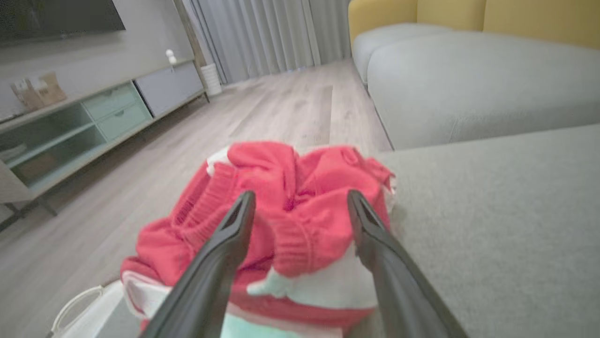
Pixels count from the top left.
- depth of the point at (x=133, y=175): 143 centimetres
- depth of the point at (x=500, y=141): 30 centimetres
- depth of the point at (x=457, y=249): 18 centimetres
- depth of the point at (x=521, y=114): 43 centimetres
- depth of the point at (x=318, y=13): 294 centimetres
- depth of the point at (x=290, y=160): 18 centimetres
